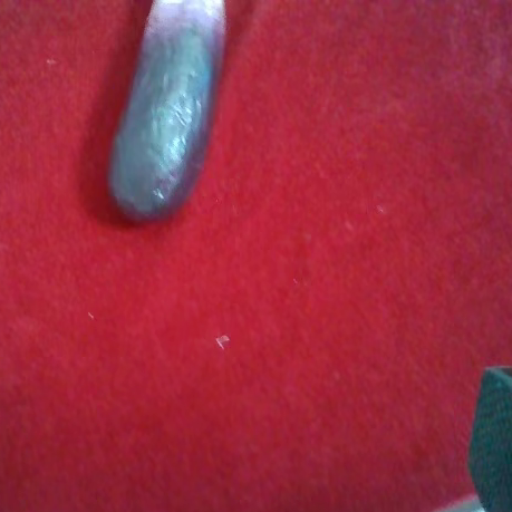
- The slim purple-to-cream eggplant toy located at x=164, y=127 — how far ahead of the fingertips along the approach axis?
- 0.205 m
